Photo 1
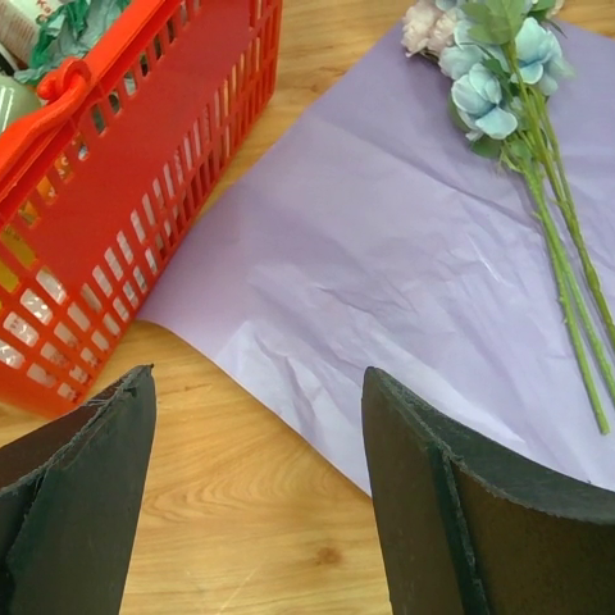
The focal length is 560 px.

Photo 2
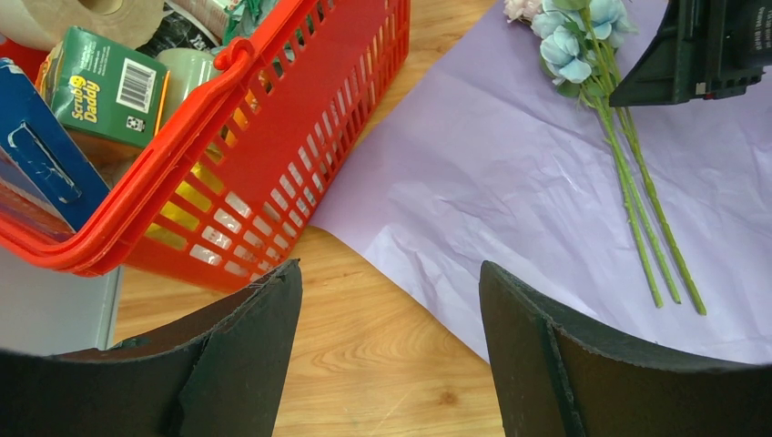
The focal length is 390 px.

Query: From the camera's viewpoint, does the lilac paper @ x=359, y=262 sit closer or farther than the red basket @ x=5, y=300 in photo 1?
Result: farther
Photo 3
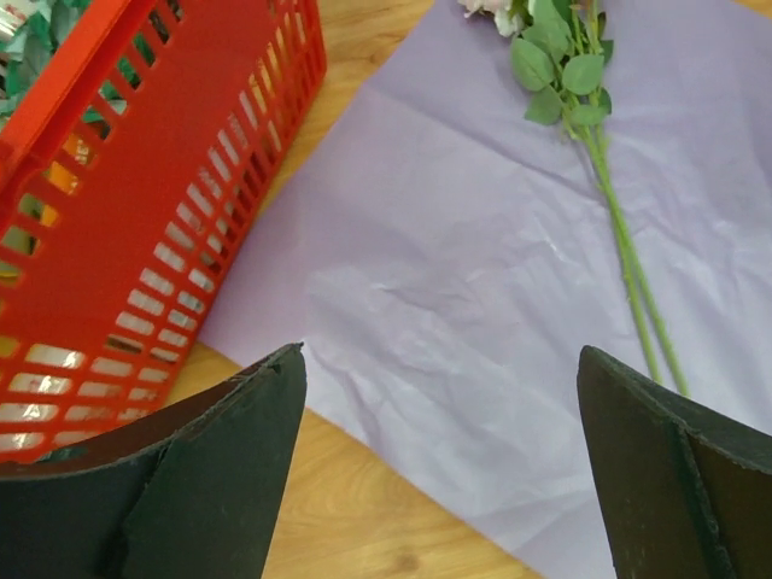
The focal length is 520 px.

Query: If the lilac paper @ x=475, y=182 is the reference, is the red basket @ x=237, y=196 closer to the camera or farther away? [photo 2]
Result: closer
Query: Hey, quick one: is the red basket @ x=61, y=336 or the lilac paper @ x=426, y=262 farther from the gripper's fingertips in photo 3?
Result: lilac paper
